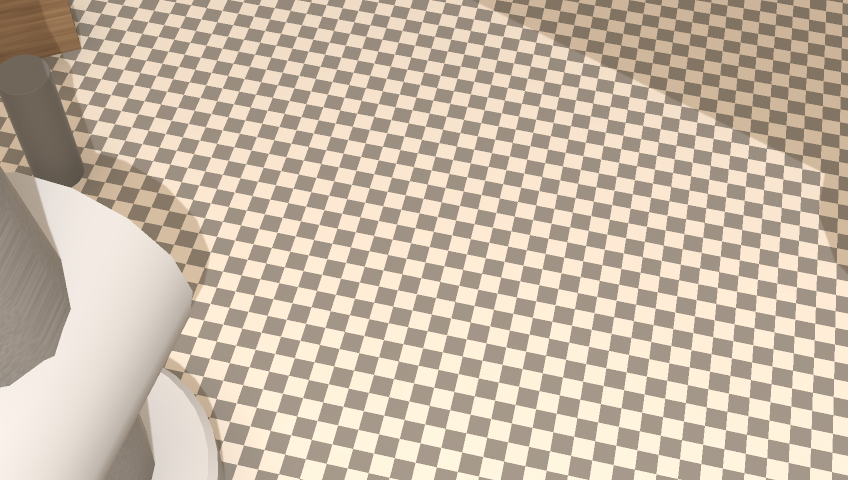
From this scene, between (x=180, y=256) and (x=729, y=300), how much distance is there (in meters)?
0.307

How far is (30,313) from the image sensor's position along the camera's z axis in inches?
15.46

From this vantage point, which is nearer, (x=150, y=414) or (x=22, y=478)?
(x=22, y=478)

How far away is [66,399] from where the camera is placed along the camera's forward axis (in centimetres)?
41.1

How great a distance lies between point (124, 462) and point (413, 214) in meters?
0.242

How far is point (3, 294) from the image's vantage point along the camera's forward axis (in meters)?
0.378

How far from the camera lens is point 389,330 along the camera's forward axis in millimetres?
622

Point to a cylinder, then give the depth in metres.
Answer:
[40, 120], 0.620 metres

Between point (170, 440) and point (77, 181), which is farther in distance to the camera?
point (77, 181)

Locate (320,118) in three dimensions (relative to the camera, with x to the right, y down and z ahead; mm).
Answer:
(-63, -75, 706)

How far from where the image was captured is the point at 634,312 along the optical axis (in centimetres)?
63.2

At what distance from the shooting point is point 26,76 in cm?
60.8

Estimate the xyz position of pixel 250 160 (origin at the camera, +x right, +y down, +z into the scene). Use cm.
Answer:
(-10.3, -4.7, 68.6)

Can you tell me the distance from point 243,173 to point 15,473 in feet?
1.029

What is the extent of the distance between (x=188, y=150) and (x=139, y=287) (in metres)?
0.260

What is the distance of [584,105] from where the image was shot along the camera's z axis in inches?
28.23

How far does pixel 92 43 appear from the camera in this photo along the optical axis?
2.419 ft

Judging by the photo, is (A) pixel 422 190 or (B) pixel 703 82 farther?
(B) pixel 703 82
